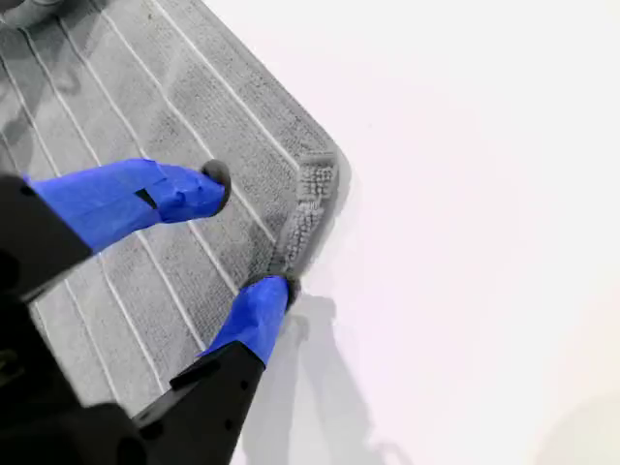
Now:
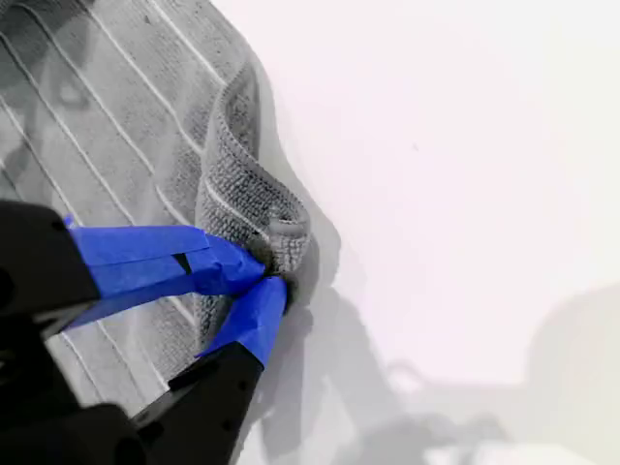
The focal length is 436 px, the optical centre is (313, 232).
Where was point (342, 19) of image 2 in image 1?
[321, 20]
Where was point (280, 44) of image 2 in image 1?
[268, 38]
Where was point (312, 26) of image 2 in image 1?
[296, 25]
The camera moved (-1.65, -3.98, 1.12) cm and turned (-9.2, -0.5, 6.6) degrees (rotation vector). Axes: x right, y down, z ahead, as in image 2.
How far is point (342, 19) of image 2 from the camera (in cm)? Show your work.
Same point in image 1: (321, 20)
Lens distortion: small
Corrected for the turn = (321, 20) rotated by (9.2, 0.5, -6.6) degrees = (295, -74)
Shift in y = -74 - 19 = -93 px
Pixels from centre = -74 - 232 = -306 px
Depth = (focal length * move down - pixels from centre * move ahead) / shift = (436 * (-3.98) - (-306) * 1.12) / (-93) = (-1735.28 - (-342.72)) / (-93) = -1392.56 / (-93) = 15.0 cm
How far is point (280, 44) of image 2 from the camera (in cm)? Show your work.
Same point in image 1: (268, 38)
Lens distortion: small
Corrected for the turn = (268, 38) rotated by (9.2, 0.5, -6.6) degrees = (240, -46)
Shift in y = -46 - 44 = -90 px
Pixels from centre = -46 - 232 = -278 px
Depth = (focal length * move down - pixels from centre * move ahead) / shift = (436 * (-3.98) - (-278) * 1.12) / (-90) = (-1735.28 - (-311.36)) / (-90) = -1423.92 / (-90) = 15.8 cm
